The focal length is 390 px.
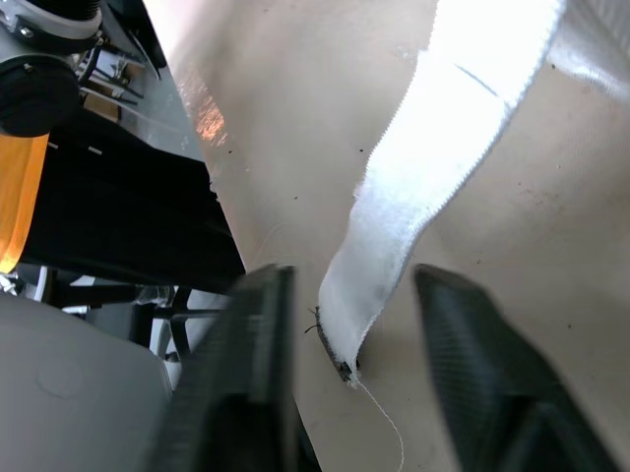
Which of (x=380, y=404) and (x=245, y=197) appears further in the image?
(x=245, y=197)

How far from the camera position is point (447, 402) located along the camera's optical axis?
7.2cm

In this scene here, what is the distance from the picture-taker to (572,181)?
89 millimetres

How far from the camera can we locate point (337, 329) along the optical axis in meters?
0.11

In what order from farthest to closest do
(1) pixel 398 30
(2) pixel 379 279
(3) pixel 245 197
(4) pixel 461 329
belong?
(3) pixel 245 197, (1) pixel 398 30, (2) pixel 379 279, (4) pixel 461 329

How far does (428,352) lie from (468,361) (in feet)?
0.05

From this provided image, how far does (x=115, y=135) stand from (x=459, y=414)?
0.89 metres

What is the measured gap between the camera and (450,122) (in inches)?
3.00

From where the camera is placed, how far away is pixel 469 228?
103 millimetres

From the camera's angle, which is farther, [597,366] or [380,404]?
[380,404]

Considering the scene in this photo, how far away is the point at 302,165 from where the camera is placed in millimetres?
159

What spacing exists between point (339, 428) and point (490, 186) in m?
0.08

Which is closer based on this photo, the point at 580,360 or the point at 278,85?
the point at 580,360

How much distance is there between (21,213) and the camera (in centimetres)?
54.6

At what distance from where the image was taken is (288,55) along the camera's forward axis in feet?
0.61

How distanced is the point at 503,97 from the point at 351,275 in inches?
2.12

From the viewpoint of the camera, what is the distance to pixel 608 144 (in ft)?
0.28

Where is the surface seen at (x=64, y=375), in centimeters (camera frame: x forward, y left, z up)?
(19.7, 13.0, -7.1)

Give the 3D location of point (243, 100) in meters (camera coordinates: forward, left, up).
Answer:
(0.208, 0.039, 0.075)

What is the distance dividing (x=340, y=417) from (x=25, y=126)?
10.57 inches

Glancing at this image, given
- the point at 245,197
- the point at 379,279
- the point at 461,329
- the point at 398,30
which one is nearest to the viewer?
the point at 461,329

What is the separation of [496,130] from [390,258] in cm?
3.6

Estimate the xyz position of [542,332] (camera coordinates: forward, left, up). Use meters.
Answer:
(0.085, -0.051, -0.021)
